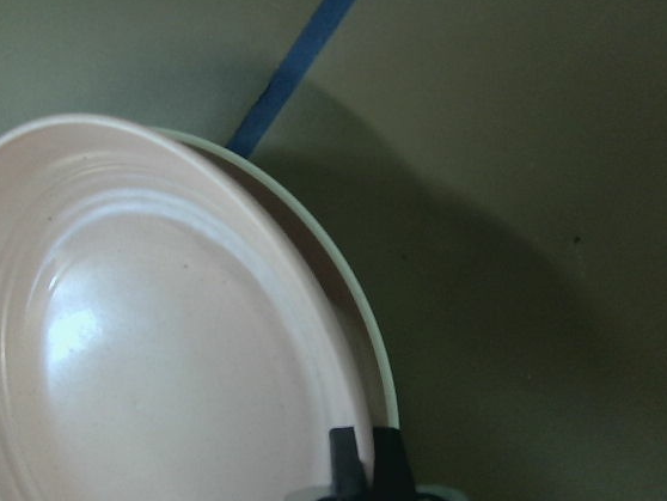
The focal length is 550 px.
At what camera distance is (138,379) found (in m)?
0.205

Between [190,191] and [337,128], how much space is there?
54mm

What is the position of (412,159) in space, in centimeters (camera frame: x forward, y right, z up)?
(18.3, 2.6, 3.0)

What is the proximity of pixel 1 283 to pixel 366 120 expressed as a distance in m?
0.158

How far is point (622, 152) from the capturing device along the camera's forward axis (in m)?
0.162

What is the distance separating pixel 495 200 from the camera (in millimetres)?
175

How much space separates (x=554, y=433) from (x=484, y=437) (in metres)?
0.021

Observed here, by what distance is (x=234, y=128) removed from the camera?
0.204 m

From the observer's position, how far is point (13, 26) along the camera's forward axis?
0.778 feet

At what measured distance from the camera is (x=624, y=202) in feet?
0.535

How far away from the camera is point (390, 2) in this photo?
0.182 metres

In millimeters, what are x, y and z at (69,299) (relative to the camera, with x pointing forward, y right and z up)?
(215, -103, -19)

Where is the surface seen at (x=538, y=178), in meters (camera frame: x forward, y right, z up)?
(0.170, 0.062, 0.022)

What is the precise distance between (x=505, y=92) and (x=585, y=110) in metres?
0.024

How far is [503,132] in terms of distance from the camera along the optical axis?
0.173 m

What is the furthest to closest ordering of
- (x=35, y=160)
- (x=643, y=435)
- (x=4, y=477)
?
(x=4, y=477)
(x=35, y=160)
(x=643, y=435)

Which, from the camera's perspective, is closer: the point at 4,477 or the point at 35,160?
the point at 35,160

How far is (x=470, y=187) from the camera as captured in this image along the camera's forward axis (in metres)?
0.177

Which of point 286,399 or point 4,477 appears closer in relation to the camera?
point 286,399

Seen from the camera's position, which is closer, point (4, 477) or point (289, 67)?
point (289, 67)

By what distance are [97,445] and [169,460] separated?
0.114ft

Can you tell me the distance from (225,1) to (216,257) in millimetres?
93

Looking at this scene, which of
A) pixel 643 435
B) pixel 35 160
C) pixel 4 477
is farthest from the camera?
pixel 4 477
